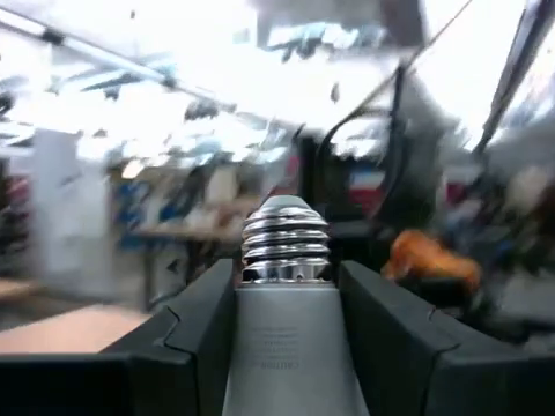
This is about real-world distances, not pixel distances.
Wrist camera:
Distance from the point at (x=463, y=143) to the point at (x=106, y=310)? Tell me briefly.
Looks like 270 cm.
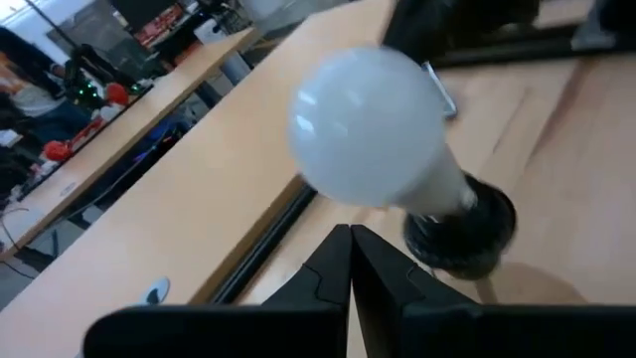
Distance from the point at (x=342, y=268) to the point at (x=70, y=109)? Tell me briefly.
Looks like 301 cm.
